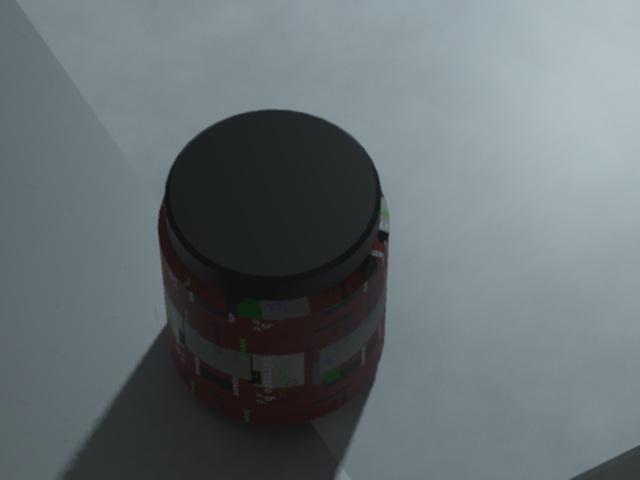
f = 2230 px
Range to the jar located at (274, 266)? approximately 801 mm
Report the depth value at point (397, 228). approximately 936 mm
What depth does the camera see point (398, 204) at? approximately 943 mm
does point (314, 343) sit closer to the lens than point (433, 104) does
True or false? true
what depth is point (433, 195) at approximately 946 mm
